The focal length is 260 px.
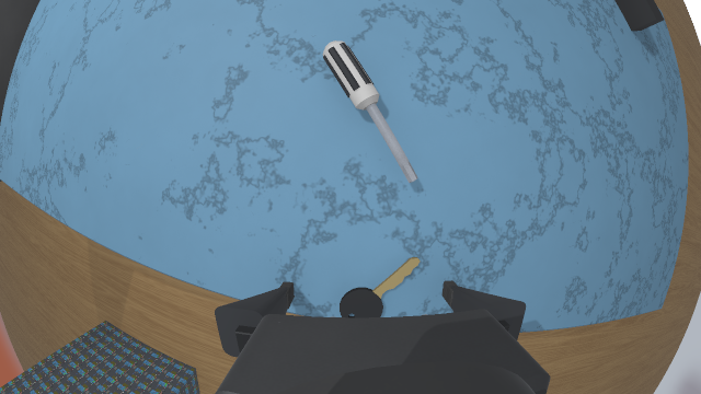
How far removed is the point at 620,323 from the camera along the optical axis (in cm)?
83.2

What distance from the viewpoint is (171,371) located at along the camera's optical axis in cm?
74.3

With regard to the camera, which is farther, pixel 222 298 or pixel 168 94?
pixel 222 298

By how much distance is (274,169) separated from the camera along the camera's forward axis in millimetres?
145

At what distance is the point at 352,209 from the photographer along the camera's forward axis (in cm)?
14.6

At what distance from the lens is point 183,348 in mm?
822

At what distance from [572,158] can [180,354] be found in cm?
133.1

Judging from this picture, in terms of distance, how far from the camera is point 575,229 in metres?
0.148

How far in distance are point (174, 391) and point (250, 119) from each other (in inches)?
44.32

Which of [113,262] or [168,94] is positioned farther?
[113,262]

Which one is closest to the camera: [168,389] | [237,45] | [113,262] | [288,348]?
[288,348]

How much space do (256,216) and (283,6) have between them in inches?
5.42

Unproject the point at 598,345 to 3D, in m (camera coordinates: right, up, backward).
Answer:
(1.411, -0.844, -0.838)

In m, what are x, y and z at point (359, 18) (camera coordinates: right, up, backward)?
(0.006, 0.112, -0.138)

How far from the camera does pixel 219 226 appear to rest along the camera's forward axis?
0.147m

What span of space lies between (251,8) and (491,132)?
178 mm

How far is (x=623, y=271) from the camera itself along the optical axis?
151 mm
